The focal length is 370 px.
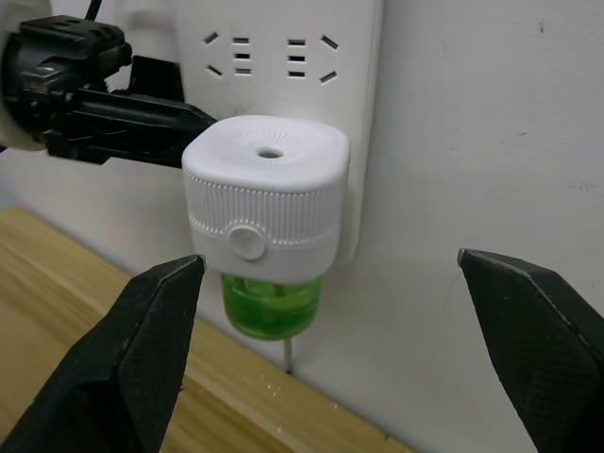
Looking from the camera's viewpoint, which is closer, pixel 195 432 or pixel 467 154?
pixel 467 154

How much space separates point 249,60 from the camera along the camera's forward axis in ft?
0.541

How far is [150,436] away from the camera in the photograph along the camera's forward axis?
0.065m

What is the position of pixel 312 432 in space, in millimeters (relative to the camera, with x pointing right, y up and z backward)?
(9, -183, -321)

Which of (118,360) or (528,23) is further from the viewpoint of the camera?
(528,23)

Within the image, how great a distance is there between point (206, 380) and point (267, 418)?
71 mm

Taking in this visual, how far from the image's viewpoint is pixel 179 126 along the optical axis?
15.4cm

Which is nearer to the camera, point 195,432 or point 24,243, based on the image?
point 195,432

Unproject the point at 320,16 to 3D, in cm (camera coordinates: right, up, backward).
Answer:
(0.7, 8.4, -14.9)

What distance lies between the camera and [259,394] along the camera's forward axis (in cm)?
34.7

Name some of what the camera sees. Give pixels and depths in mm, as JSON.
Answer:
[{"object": "mosquito repellent heater", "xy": [265, 191], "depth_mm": 114}]

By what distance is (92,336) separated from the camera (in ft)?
0.219

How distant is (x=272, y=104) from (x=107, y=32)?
0.082 metres

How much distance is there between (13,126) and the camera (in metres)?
0.154

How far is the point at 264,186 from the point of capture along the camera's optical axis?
4.48 inches

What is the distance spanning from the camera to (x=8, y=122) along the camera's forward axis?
5.99 inches

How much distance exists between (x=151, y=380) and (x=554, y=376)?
2.89 inches

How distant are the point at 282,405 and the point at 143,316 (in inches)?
12.29
